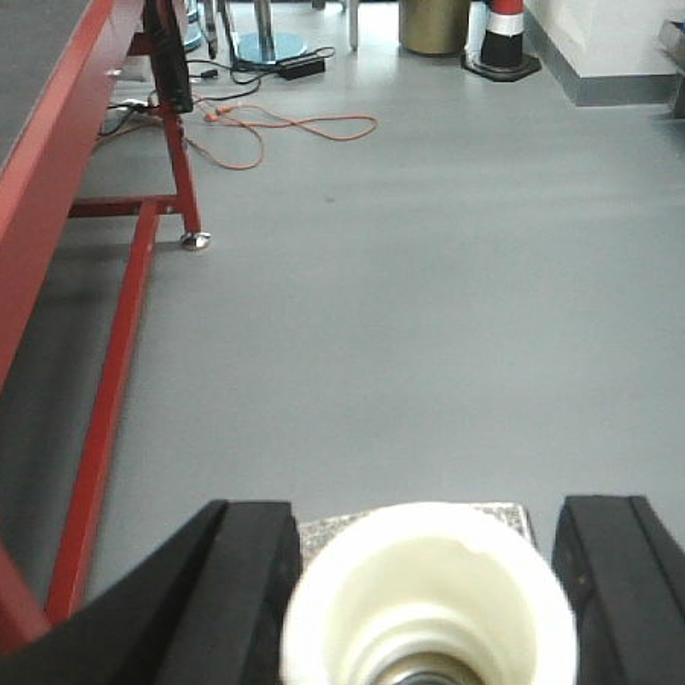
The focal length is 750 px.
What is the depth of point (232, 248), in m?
1.995
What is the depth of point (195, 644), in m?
0.099
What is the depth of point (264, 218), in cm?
211.0
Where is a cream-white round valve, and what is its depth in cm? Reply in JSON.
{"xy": [430, 602], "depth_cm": 13.1}
